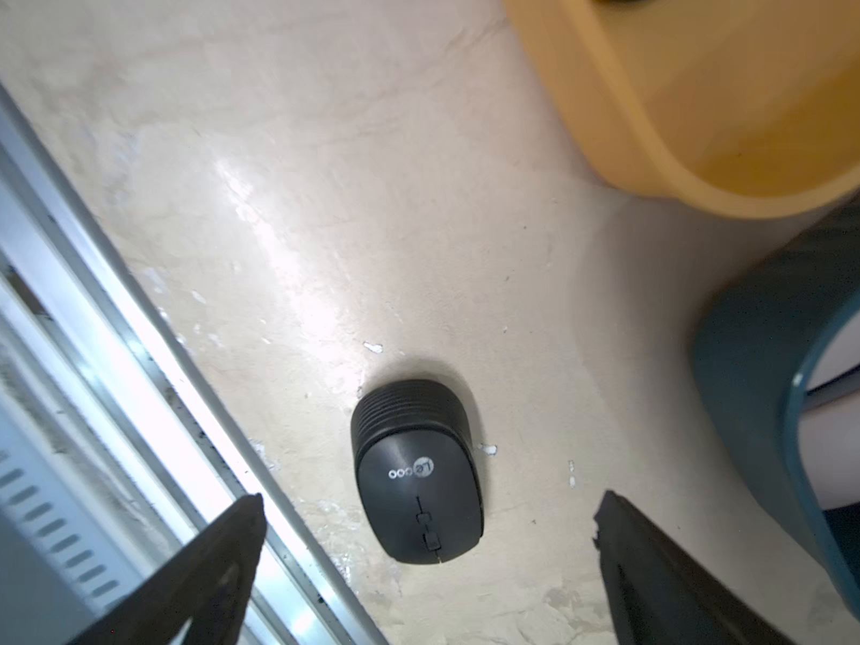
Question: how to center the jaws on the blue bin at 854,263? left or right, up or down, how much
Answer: Right by 14.5 cm, up by 4.9 cm.

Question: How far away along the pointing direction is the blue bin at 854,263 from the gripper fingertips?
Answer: 5.8 cm.

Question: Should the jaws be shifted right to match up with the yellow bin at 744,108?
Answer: Yep.

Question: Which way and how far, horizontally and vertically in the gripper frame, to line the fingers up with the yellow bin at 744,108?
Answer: Right by 13.8 cm, up by 9.4 cm.

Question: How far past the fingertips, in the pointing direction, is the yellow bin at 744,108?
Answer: 12.3 cm.

